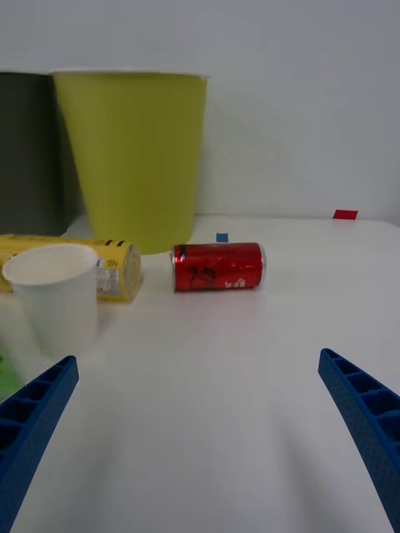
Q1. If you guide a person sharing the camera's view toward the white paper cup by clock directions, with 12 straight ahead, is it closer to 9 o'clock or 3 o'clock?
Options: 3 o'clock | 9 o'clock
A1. 9 o'clock

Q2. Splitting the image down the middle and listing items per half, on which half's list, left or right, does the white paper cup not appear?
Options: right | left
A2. right

